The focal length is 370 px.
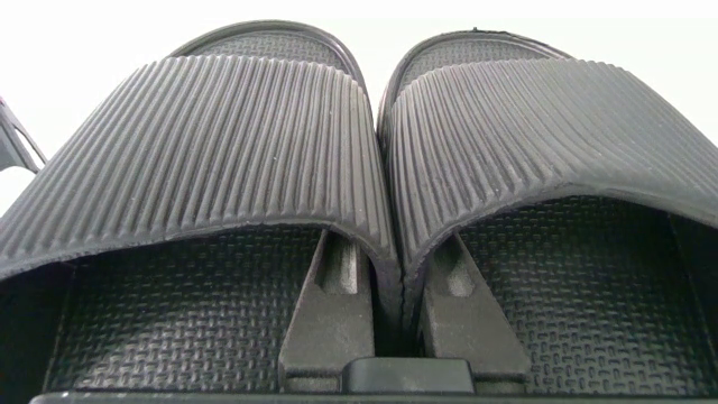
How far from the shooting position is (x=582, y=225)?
10.1cm

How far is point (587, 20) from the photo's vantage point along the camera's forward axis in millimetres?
345

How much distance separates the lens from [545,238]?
101 millimetres
